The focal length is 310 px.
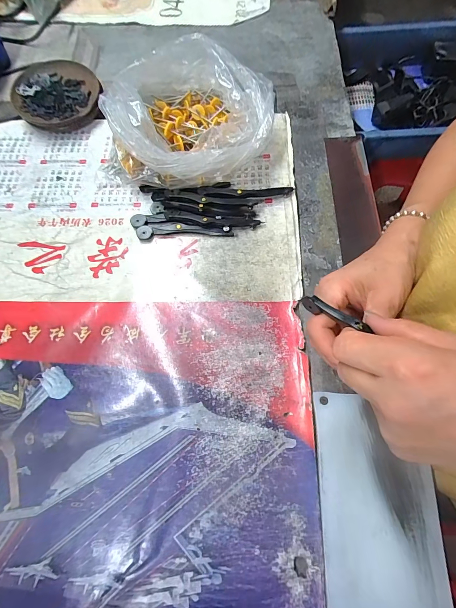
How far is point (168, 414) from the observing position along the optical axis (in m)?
0.299

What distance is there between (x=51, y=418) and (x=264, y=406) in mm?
207

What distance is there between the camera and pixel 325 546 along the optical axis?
25.4 cm

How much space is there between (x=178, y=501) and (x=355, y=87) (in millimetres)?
810

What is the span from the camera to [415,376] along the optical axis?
157 millimetres

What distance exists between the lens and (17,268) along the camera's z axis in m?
0.362

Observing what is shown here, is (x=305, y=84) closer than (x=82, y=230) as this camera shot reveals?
No

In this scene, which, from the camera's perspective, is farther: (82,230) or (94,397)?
(82,230)

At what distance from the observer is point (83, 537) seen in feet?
0.877

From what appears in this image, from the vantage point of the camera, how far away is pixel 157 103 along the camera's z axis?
39.4 cm

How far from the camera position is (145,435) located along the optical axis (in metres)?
0.294

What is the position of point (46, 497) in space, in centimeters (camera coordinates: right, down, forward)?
(-16.4, 17.5, 27.9)

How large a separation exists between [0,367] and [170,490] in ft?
0.702

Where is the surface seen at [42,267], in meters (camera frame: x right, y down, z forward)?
(-0.217, -0.043, 0.362)

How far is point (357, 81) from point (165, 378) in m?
0.738

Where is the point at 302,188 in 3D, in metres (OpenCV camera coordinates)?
(0.093, -0.144, 0.388)

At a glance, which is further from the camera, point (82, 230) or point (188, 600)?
point (82, 230)

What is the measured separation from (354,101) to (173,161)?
53.6 cm

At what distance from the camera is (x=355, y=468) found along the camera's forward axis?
271 millimetres

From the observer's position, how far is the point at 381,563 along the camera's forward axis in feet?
0.812

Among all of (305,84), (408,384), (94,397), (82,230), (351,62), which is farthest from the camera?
(351,62)

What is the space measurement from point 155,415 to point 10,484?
0.143 meters

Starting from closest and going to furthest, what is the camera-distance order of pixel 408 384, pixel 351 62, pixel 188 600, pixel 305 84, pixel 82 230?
pixel 408 384, pixel 188 600, pixel 82 230, pixel 305 84, pixel 351 62
